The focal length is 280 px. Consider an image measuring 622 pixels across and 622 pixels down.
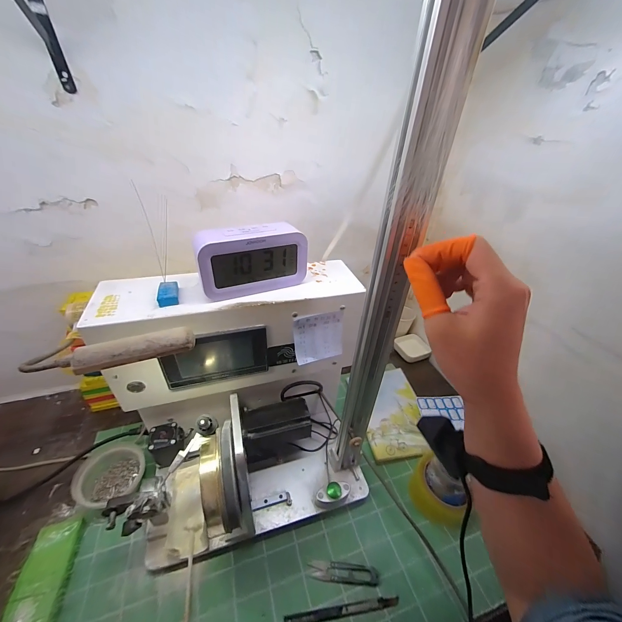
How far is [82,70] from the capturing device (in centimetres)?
37.8

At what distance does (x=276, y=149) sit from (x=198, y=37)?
0.177 meters

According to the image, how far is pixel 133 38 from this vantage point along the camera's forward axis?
0.373 meters

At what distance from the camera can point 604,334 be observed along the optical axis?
0.434 metres

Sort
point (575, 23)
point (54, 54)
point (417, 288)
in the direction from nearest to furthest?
point (417, 288) → point (54, 54) → point (575, 23)

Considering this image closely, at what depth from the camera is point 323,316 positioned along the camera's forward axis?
40.0 centimetres

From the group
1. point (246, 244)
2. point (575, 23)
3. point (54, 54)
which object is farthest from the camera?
point (575, 23)

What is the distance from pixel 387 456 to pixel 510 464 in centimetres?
33.2

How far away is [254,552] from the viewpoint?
425 mm

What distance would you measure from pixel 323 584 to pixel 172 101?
28.93 inches

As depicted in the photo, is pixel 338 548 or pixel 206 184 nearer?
pixel 338 548

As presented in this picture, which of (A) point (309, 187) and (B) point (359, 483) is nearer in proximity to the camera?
(B) point (359, 483)

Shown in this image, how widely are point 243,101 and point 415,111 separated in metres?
0.374

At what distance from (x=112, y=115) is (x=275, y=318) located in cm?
38.2

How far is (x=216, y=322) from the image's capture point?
0.355 metres

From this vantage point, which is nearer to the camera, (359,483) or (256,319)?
(256,319)

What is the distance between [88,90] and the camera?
1.280 ft

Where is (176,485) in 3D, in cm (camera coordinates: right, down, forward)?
(-22.2, 28.8, 46.7)

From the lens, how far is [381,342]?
1.094 ft

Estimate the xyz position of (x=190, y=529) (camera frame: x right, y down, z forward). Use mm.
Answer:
(-180, 328, 424)

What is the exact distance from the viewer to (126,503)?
1.182ft

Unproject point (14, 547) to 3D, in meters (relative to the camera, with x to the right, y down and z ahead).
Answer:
(-0.440, 0.350, 0.420)

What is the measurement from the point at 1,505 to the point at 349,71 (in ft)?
2.934
